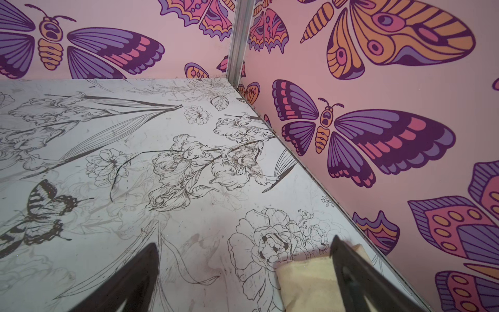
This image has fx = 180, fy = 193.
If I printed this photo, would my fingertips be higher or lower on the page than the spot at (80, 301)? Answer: Higher
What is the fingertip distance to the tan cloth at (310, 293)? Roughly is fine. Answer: About 14 centimetres
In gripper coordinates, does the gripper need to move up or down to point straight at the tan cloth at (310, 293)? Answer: Down
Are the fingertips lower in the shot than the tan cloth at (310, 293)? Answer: No
